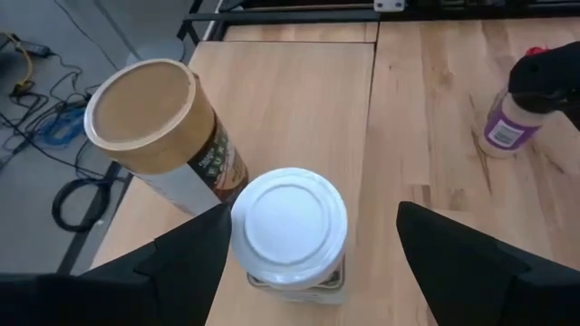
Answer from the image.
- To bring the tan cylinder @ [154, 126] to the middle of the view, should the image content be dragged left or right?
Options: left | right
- right
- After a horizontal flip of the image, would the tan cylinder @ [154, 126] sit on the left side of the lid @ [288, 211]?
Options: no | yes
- no
